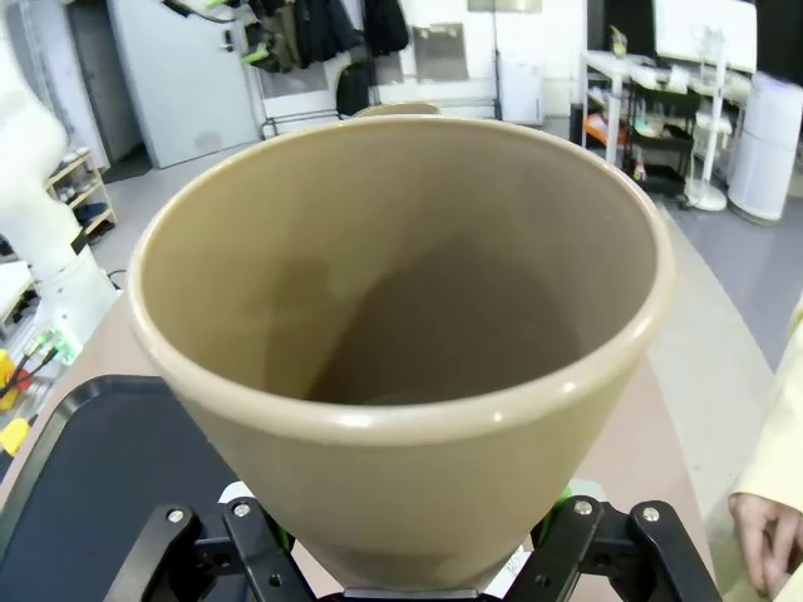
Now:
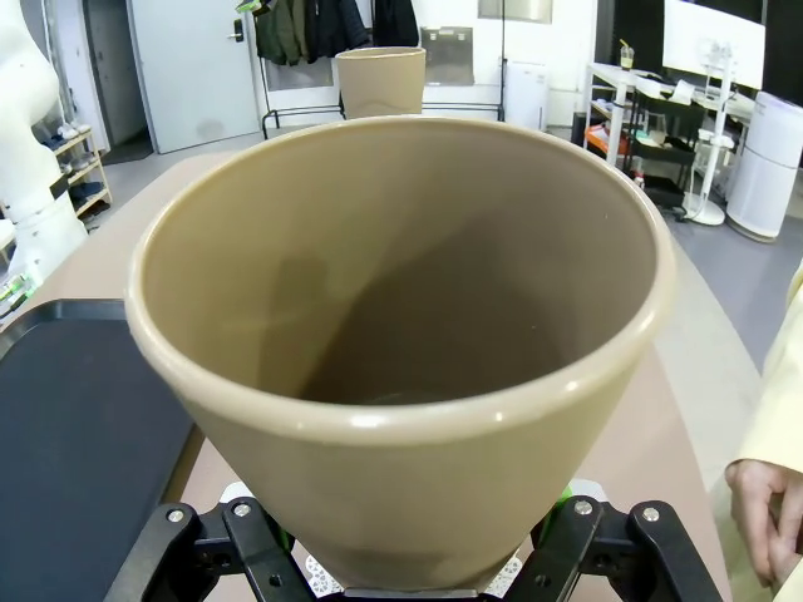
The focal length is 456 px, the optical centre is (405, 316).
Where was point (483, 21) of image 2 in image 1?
[473, 15]
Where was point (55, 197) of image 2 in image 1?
[77, 253]
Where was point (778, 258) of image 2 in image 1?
[781, 241]
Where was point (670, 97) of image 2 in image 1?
[666, 85]
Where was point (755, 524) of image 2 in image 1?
[751, 549]
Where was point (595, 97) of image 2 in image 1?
[590, 86]
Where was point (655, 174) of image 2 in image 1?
[655, 162]
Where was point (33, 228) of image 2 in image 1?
[57, 285]
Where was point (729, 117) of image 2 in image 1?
[726, 101]
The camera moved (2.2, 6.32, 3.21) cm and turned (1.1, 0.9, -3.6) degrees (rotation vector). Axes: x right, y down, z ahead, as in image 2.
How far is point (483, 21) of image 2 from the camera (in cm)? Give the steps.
In image 1: (473, 15)
Lens distortion: too large to triangulate
Estimated depth ≈ 300.1 cm
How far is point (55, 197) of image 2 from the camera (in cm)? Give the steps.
In image 1: (77, 253)
Lens distortion: too large to triangulate
Estimated depth ≈ 52.6 cm
